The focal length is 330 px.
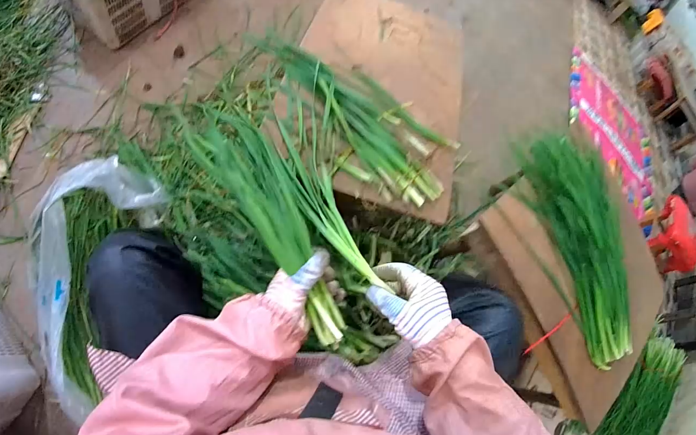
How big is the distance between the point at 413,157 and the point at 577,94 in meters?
1.45

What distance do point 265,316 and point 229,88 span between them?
0.80 metres

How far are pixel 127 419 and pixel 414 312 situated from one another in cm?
30.9

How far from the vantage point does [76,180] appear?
48.4cm

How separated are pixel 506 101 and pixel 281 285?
3.935 feet

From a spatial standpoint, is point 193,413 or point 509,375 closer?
point 193,413

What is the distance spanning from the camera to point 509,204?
0.54m

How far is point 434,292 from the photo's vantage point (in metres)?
0.36

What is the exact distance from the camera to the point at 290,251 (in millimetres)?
406

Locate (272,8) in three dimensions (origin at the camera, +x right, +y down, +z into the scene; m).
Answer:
(-0.266, -0.778, 1.035)

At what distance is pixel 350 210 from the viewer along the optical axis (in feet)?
1.98

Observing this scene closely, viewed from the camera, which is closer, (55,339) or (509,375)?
(55,339)

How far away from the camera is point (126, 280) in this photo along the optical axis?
329 millimetres

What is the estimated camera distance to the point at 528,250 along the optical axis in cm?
52.0

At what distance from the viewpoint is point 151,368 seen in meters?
0.27

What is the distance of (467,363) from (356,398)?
0.15 metres

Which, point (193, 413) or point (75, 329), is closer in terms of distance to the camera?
point (193, 413)

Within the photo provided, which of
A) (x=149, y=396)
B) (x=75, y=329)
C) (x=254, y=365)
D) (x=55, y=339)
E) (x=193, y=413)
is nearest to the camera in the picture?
(x=149, y=396)

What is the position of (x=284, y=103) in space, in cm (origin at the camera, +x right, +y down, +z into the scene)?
(-10.7, -19.3, 53.5)

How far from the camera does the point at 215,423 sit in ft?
0.92

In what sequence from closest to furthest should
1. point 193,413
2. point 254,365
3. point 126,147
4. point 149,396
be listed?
1. point 149,396
2. point 193,413
3. point 254,365
4. point 126,147

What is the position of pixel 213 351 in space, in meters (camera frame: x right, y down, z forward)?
(-0.139, 0.145, 0.311)

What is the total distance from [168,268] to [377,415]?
0.31m
